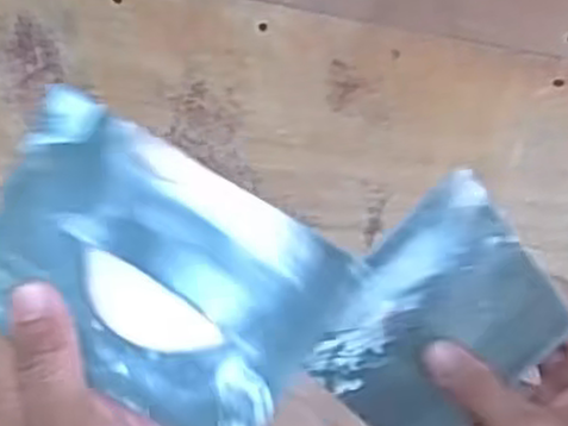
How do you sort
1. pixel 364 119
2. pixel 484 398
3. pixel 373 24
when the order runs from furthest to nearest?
pixel 364 119, pixel 373 24, pixel 484 398

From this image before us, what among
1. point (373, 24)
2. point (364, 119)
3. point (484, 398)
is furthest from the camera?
point (364, 119)

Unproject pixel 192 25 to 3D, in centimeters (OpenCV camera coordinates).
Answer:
(-6.7, -13.7, 65.8)

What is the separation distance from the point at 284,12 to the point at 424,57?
4.12 inches

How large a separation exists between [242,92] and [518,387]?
334 mm

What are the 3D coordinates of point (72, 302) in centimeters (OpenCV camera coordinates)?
(-7.9, 3.3, 33.9)

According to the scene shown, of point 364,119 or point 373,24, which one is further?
point 364,119

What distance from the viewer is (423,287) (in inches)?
18.00

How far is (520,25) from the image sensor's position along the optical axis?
0.607 metres

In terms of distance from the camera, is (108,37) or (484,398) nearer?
(484,398)

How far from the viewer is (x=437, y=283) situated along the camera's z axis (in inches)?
17.95

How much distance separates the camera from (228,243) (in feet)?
1.173

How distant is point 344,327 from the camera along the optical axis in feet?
1.524

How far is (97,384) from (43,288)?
0.041 metres

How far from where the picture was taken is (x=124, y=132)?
357mm

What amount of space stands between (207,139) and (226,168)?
0.097ft

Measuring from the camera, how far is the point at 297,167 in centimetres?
74.3

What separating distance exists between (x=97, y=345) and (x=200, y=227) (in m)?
0.060

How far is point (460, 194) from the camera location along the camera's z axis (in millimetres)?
455

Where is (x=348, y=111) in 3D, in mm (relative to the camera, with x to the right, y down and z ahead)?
(49, -78, 691)

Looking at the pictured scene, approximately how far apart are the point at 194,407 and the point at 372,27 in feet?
1.200

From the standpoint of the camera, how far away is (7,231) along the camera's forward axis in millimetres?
340

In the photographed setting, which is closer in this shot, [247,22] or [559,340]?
[559,340]
